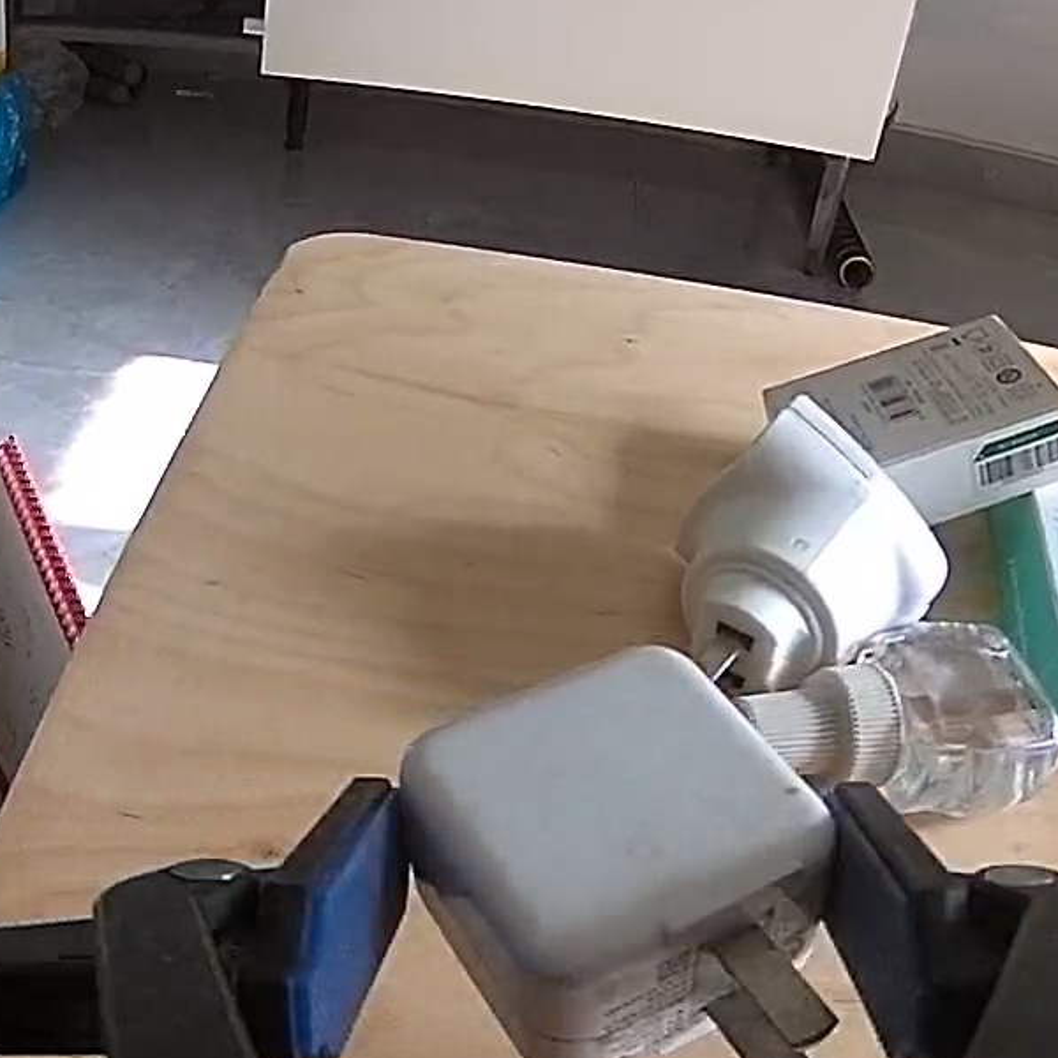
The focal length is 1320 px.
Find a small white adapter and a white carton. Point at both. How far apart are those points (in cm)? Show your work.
Small white adapter: pixel (618, 854), depth ≈ 12.9 cm
White carton: pixel (960, 417), depth ≈ 33.4 cm
Difference across the image ≈ 10.7 cm
Depth difference = 33.4 - 12.9 = 20.5 cm
Distance = sqrt(difference across the image^2 + depth difference^2) = sqrt(10.7^2 + 20.5^2) = 23.1 cm
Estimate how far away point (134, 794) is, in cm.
24.9
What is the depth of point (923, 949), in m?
0.106
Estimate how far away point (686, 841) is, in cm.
13.0
